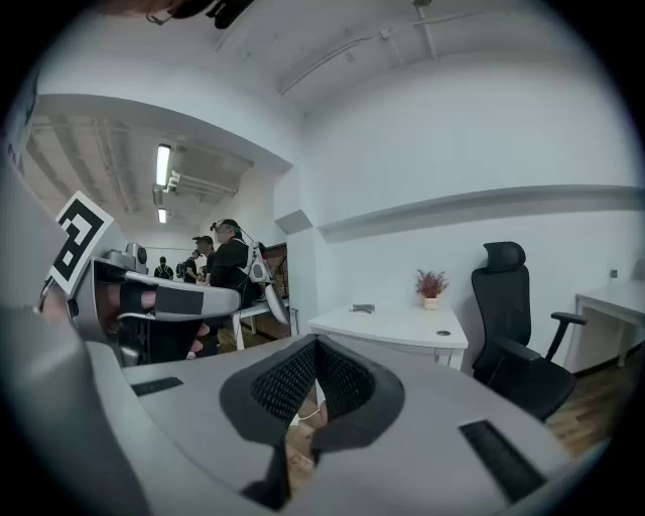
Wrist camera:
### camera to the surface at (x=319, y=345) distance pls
About 0.3 feet from the camera.

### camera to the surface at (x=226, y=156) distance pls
About 6.8 feet from the camera.

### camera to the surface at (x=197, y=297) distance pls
About 0.4 feet from the camera.

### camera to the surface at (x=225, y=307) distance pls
About 0.4 feet from the camera.

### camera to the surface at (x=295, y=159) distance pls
About 4.6 feet from the camera.

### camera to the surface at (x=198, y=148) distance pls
About 5.7 feet from the camera.

